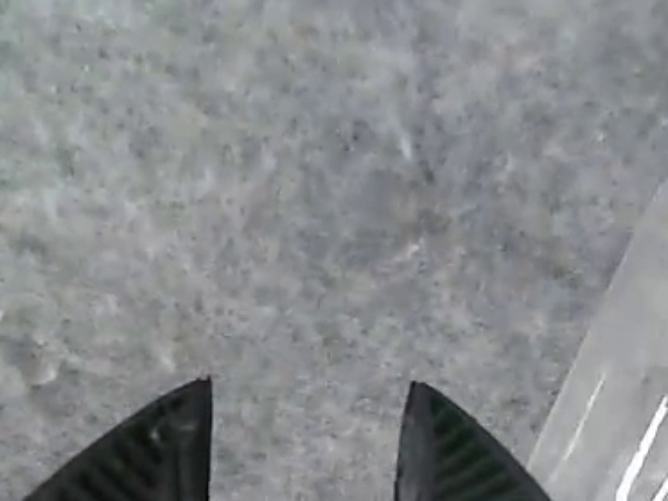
farther item, the spot at 18,202 vs the spot at 600,397:
spot at 600,397
the spot at 123,8 depth (millimeters):
145
the spot at 390,225 depth from viewpoint (millimeters):
163
